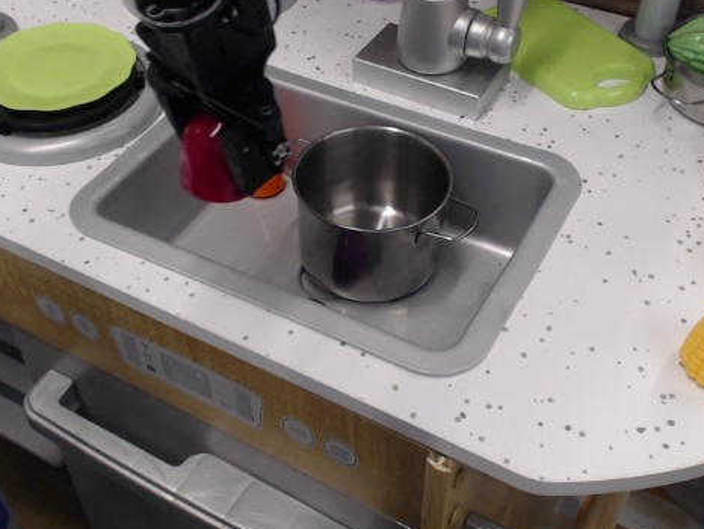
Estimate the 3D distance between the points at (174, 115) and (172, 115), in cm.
0.1
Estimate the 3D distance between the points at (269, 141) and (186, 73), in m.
0.049
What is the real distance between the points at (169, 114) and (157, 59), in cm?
3.0
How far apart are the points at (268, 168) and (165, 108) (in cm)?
6.2
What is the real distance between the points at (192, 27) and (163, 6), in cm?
1.5
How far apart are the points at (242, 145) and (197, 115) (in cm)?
6.9
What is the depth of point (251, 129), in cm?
43.3
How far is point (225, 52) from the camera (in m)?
0.423
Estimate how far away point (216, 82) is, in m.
0.431
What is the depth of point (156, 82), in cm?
46.1
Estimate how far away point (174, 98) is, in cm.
47.2
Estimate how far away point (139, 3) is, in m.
0.401
